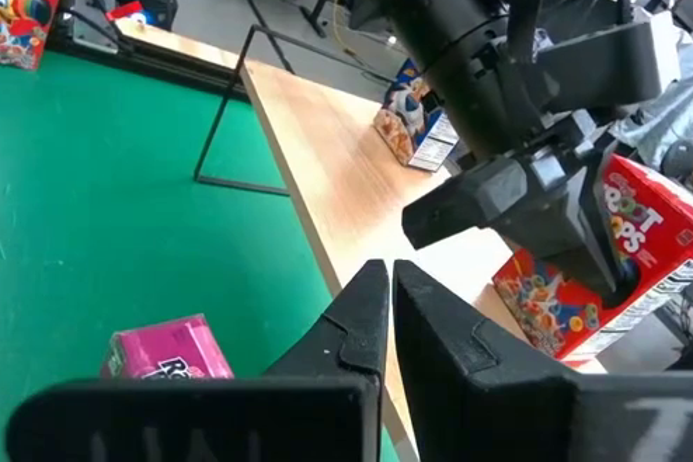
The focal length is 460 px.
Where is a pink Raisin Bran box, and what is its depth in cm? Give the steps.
Position in the image: (166, 350)
Endpoints: (109, 348), (217, 346)
Size in pixels = sqrt((217 - 109)**2 + (348 - 346)**2) = 108 px
True size ~ 4.5 cm
Depth = focal length * true size / size in pixels = 460 * 4.5 / 108 = 19.2 cm
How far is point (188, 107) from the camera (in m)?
0.60
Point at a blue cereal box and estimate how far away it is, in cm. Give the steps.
Position in the image: (411, 124)
Endpoints: (389, 88), (441, 161)
Size in pixels = sqrt((441 - 389)**2 + (161 - 88)**2) = 90 px
True size ~ 8.7 cm
Depth = focal length * true size / size in pixels = 460 * 8.7 / 90 = 44.5 cm
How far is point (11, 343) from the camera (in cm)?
28.1
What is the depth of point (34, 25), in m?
0.48
